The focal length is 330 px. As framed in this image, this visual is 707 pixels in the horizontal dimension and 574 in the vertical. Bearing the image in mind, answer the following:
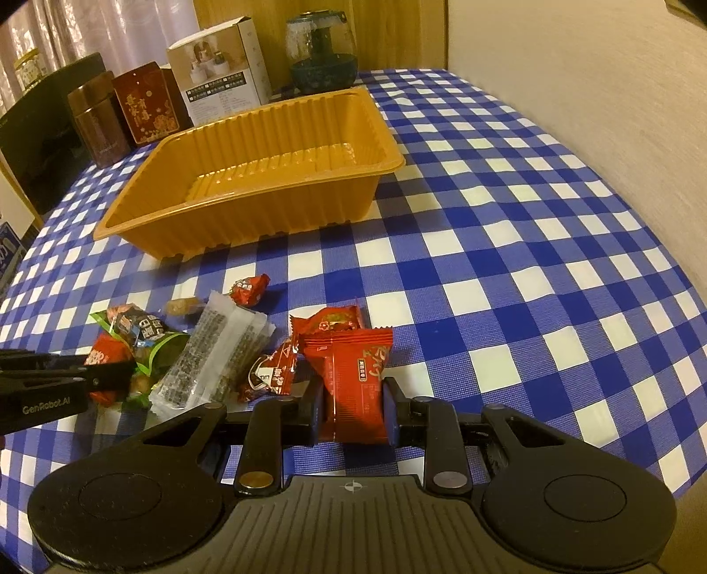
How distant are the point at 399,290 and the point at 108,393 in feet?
0.72

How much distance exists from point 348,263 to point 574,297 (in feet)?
0.57

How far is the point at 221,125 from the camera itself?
1.115ft

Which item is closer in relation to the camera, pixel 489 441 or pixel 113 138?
pixel 489 441

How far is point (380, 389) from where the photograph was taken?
0.434 feet

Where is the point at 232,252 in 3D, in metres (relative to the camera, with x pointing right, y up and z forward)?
(-0.105, 0.046, 0.273)

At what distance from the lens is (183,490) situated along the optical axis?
49 millimetres

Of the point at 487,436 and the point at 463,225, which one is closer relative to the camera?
the point at 487,436

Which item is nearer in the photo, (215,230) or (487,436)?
(487,436)

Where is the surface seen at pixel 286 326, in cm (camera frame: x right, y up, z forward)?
(-4.4, -1.4, 21.9)

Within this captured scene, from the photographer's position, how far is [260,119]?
34.1 cm

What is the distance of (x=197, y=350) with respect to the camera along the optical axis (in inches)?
7.09

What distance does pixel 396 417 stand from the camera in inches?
3.68

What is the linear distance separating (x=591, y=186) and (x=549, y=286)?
0.619 feet

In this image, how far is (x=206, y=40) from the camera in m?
0.36

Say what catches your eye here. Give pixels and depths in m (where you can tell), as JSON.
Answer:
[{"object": "glass jar", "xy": [320, 53]}, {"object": "empty orange tray", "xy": [248, 217], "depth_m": 0.251}, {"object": "white box", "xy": [220, 74], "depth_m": 0.415}, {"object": "wall", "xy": [596, 88], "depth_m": 0.244}, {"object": "clear seaweed pack", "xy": [212, 358]}]

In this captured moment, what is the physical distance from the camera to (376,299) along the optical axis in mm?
225

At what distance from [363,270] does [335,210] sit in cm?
5.8
